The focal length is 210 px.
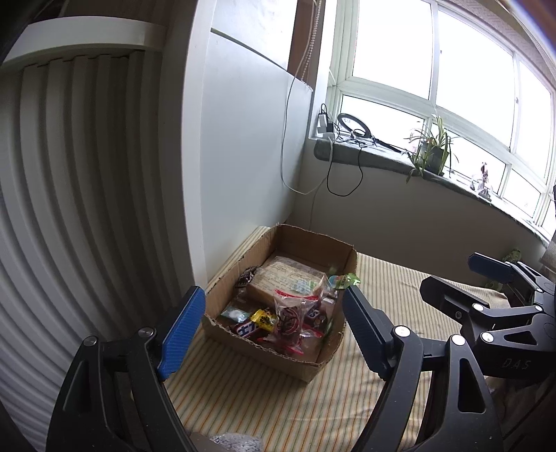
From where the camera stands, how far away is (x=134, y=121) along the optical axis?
0.704ft

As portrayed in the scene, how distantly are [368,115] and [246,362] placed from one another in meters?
1.57

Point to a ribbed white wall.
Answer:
(87,208)

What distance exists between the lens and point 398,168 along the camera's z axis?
26.73 inches

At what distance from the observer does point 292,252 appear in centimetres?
44.2

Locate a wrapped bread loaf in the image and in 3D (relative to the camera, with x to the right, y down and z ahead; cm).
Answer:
(278, 278), at (0.6, 7.0, 31.5)

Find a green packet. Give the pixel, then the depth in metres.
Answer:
(345, 280), 0.311 metres

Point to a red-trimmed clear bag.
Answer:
(290,318)

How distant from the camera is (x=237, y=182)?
0.38 metres

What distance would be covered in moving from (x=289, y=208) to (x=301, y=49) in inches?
25.08

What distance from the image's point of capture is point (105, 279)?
0.27 metres

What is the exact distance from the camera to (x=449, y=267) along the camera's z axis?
2.402 feet

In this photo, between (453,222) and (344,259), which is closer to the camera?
(344,259)

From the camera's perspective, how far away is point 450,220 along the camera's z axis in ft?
2.17

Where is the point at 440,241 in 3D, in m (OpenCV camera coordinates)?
(0.712, 0.045, 0.710)

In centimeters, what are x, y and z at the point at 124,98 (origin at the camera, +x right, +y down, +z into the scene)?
(-20.7, -18.4, 19.9)

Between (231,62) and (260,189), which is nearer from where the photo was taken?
(231,62)

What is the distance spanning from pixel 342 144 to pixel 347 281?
615 millimetres

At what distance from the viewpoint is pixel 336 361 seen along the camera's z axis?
24.8 cm

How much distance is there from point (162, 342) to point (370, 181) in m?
0.83

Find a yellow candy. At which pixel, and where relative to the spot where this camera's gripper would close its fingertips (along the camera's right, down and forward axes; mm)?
(263, 318), offset (-13, 80, 134)

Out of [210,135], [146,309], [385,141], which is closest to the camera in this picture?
[210,135]

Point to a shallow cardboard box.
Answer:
(314,362)
